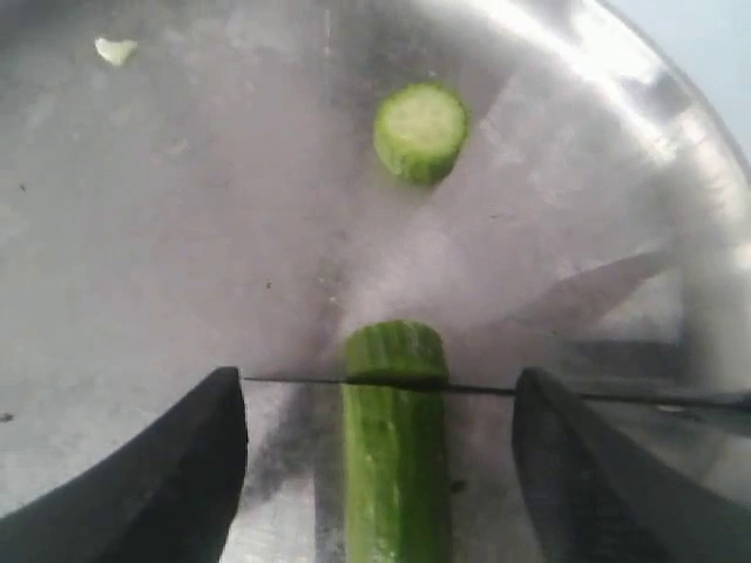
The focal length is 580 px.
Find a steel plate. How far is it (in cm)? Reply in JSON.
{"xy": [175, 235], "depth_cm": 16.2}
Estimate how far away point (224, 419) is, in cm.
10.2
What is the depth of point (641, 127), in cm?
17.2
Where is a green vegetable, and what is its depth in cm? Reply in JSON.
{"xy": [398, 456], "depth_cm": 12.7}
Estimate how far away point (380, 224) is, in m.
0.167
